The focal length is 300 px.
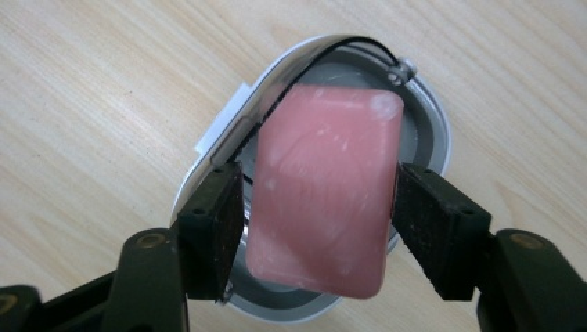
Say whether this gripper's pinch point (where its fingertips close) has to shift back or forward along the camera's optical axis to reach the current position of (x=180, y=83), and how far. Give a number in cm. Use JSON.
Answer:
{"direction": "forward", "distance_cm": 6.5}

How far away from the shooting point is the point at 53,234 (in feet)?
0.619

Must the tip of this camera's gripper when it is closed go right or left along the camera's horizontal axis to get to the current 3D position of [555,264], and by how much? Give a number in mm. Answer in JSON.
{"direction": "right", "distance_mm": 43}

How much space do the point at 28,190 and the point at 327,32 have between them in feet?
0.677

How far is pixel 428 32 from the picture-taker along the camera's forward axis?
16.7cm

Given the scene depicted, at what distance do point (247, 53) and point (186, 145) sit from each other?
0.215ft

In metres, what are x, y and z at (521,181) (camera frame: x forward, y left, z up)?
(0.175, -0.134, -0.010)

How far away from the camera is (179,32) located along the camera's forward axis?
0.570 feet

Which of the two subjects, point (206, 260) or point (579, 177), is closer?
point (206, 260)

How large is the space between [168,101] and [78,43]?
0.206 ft

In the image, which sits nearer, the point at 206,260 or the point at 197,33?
the point at 206,260

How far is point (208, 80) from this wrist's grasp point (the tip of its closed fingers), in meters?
0.103

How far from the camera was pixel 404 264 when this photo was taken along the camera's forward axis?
0.181 meters

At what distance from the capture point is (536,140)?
172 millimetres

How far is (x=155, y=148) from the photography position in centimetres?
18.2

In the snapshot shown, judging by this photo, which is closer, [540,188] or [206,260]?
[206,260]

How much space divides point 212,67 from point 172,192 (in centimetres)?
8.0

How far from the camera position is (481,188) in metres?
0.175

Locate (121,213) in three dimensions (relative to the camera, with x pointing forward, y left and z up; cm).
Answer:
(18.6, 10.7, -3.0)

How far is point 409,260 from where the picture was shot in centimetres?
18.0

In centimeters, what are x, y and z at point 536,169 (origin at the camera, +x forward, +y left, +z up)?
(17.4, -14.2, -0.2)

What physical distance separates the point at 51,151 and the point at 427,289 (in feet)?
0.803

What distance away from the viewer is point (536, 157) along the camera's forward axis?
0.173 metres

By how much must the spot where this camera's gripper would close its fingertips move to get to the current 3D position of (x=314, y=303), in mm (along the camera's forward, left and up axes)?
(66, -4, -76)

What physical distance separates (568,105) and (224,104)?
19.6cm
